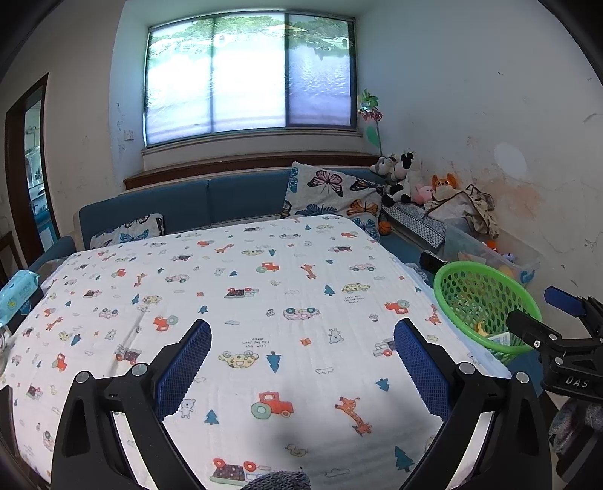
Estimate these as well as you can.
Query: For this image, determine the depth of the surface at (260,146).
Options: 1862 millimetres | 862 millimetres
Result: 1862 millimetres
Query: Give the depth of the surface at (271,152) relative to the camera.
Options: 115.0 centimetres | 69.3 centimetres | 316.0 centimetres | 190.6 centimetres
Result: 190.6 centimetres
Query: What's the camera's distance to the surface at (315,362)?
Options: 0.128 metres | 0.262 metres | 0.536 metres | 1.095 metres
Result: 0.262 metres
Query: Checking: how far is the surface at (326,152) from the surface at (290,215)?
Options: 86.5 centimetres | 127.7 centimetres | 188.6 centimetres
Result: 86.5 centimetres
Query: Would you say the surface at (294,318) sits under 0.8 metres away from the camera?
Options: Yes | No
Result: Yes
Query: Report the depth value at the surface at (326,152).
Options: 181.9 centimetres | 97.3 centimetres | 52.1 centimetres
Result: 181.9 centimetres
